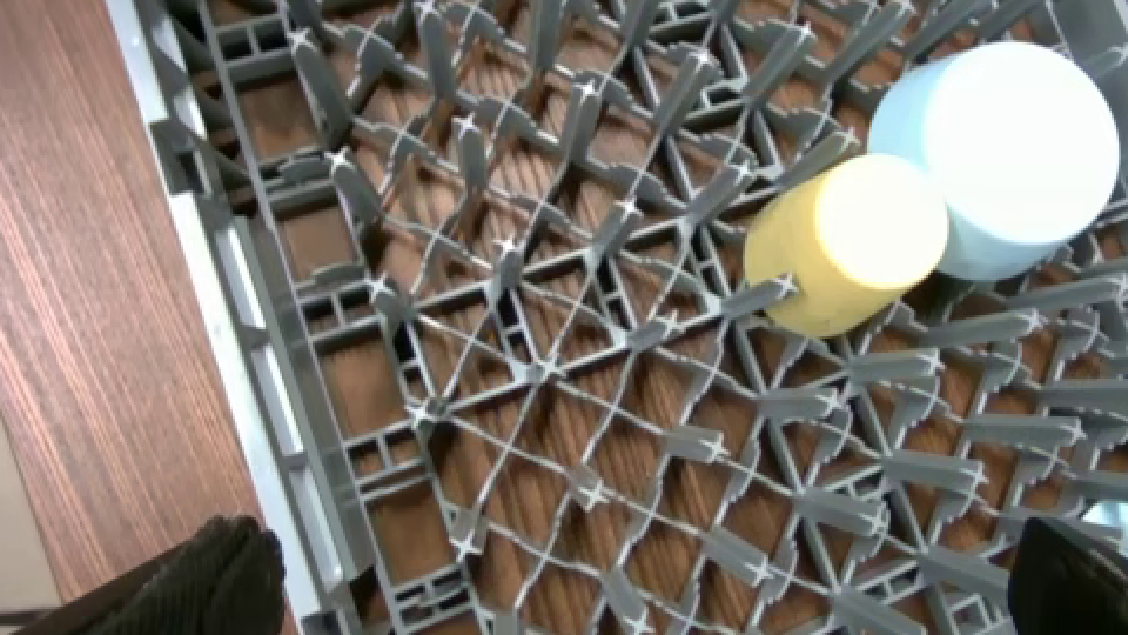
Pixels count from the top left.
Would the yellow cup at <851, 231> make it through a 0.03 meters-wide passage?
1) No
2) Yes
1)

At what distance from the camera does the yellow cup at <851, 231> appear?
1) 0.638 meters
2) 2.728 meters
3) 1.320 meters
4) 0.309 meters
4)

